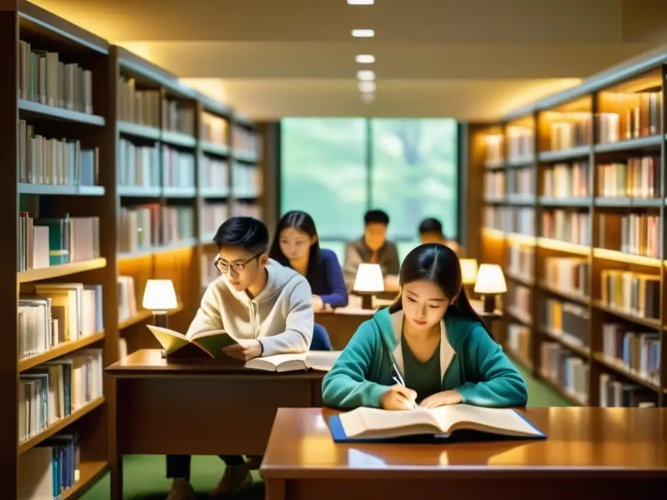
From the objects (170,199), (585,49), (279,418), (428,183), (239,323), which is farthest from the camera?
(428,183)

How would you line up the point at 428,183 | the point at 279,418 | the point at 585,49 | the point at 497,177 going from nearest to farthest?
the point at 279,418 → the point at 585,49 → the point at 497,177 → the point at 428,183

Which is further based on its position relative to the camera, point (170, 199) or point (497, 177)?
point (497, 177)

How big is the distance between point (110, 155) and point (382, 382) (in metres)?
2.75

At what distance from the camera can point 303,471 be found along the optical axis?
252 cm

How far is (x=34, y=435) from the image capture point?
449 cm

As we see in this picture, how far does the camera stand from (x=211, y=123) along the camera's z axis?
909cm

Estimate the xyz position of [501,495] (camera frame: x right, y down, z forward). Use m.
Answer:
(0.46, 0.67, 2.70)

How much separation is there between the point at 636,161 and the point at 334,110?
5406 millimetres

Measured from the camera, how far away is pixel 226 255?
420cm

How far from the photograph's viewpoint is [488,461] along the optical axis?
261cm

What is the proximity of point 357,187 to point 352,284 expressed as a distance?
6.05m

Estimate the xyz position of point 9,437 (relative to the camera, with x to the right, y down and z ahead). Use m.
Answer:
(-1.38, 0.80, 4.18)

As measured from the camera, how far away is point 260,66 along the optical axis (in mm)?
7141

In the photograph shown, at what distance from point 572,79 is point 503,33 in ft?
8.67

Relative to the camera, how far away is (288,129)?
44.8 feet

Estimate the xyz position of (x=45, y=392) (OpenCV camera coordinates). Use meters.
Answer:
(-1.36, 0.67, 4.66)

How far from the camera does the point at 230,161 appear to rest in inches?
391

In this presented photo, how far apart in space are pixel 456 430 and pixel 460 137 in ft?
35.9

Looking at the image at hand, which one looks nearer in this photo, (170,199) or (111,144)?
(111,144)

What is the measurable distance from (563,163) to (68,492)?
215 inches

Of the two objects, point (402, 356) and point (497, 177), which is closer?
point (402, 356)

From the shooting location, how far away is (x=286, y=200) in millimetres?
13664
